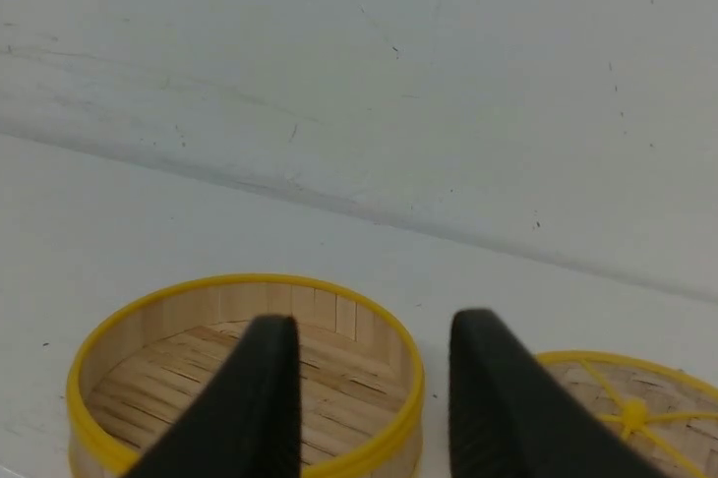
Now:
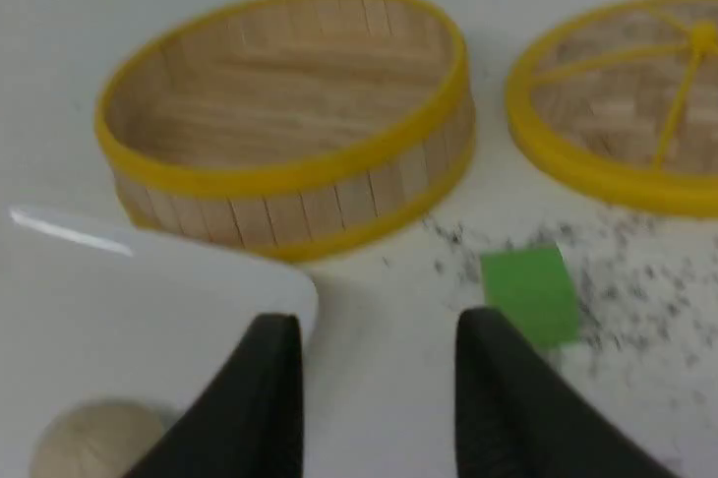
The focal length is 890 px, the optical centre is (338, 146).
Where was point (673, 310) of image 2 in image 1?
out of view
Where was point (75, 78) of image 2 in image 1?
[48, 310]
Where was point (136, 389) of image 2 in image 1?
out of view
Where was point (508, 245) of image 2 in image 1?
out of view
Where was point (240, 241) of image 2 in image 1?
out of view
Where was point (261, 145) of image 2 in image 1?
hidden
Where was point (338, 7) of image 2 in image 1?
[312, 303]
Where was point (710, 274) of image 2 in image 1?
out of view
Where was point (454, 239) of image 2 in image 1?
out of view
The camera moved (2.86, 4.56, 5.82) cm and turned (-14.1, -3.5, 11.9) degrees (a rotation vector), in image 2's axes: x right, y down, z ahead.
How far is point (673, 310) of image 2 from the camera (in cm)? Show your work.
In image 1: out of view, so can't triangulate
Estimated depth ≈ 40.3 cm
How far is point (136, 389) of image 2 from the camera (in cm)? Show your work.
In image 1: out of view, so can't triangulate
Estimated depth ≈ 41.2 cm
